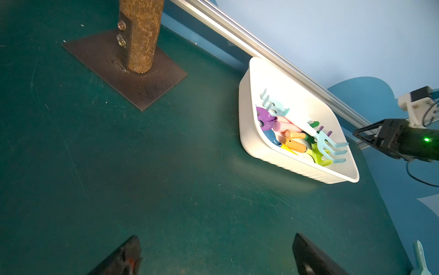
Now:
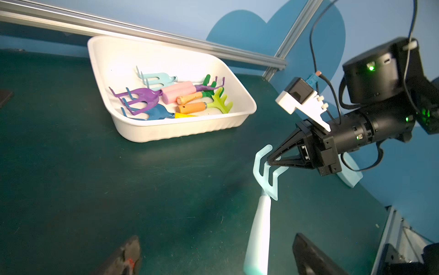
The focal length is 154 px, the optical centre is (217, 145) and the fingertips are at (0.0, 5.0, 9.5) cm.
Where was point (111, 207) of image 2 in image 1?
[219, 198]
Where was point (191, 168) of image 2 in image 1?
[280, 201]
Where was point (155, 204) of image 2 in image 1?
[247, 217]
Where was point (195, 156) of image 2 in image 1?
[285, 192]
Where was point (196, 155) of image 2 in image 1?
[285, 191]
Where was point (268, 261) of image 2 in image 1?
out of view
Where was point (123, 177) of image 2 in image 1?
[232, 178]
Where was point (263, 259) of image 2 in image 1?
out of view
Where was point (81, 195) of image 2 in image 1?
[204, 176]
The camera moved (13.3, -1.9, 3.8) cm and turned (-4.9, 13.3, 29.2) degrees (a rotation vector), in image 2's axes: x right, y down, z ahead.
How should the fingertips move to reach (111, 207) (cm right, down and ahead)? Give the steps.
In image 1: (219, 198)
Lens distortion: small
With the camera's turn undone = (219, 198) rotated by (4.9, -13.3, -29.2) degrees = (207, 186)
Shift in x = 207 − 111 = 96 px
Pixels from centre = 207 − 217 = -10 px
Depth = (focal length × move right − pixels from centre × move ahead) ÷ shift = (154 × 13.3 − (-10) × 3.8) ÷ 96 = (2048.2 − (-38)) ÷ 96 = 2086.2 ÷ 96 = 21.7 cm
Right of the camera ≈ -14.9 cm
Down from the camera ≈ 8.1 cm
From the fingertips = (right, down, depth) − fingertips = (-14.9, 8.1, 21.7) − (0.0, 5.0, 9.5) = (-14.9, 3.1, 12.2) cm
Between the fingers? no
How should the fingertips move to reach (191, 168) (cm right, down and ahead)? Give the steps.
In image 1: (280, 201)
Lens distortion: small
With the camera's turn undone = (280, 201) rotated by (4.9, -13.3, -29.2) degrees = (256, 158)
Shift in x = 256 − 191 = 65 px
Pixels from centre = 256 − 217 = 39 px
Depth = (focal length × move right − pixels from centre × move ahead) ÷ shift = (154 × 13.3 − 39 × 3.8) ÷ 65 = (2048.2 − 148.2) ÷ 65 = 1900 ÷ 65 = 29.2 cm
Right of the camera ≈ -4.9 cm
Down from the camera ≈ 4.1 cm
From the fingertips = (right, down, depth) − fingertips = (-4.9, 4.1, 29.2) − (0.0, 5.0, 9.5) = (-4.9, -0.9, 19.7) cm
Between the fingers? no
